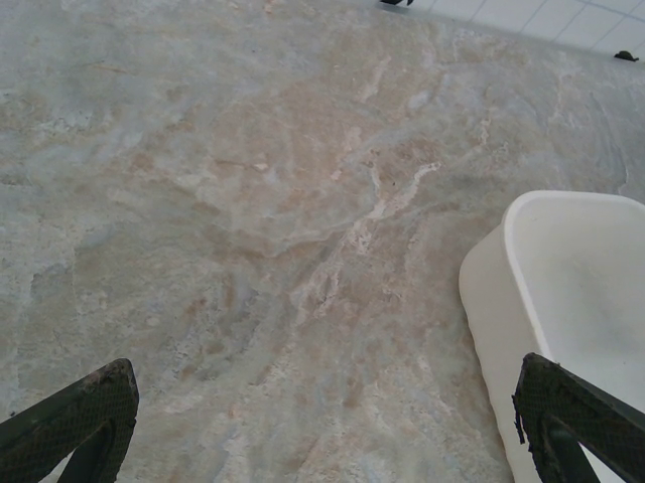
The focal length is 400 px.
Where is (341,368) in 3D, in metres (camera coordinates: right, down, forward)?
(0.011, 0.072, 0.225)

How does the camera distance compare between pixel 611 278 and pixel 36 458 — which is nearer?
pixel 36 458

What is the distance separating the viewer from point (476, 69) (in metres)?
0.41

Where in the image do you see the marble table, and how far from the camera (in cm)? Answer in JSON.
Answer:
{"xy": [253, 202], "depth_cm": 25.5}

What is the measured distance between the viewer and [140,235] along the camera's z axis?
0.732 ft

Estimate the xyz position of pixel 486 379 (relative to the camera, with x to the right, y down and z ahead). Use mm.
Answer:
(101, 84, 241)

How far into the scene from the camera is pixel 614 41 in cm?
55.7

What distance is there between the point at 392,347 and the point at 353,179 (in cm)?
12.3

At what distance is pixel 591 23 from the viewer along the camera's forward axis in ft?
1.71

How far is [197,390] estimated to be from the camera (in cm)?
19.7

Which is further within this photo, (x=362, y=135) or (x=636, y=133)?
(x=636, y=133)

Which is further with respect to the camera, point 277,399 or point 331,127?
point 331,127

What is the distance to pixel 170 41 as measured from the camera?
0.30 metres

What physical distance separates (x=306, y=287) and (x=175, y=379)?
8.8cm

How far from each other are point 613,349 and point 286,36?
1.183ft

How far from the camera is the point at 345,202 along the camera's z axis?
0.28 metres

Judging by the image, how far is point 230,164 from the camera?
263 mm

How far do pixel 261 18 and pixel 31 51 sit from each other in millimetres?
176
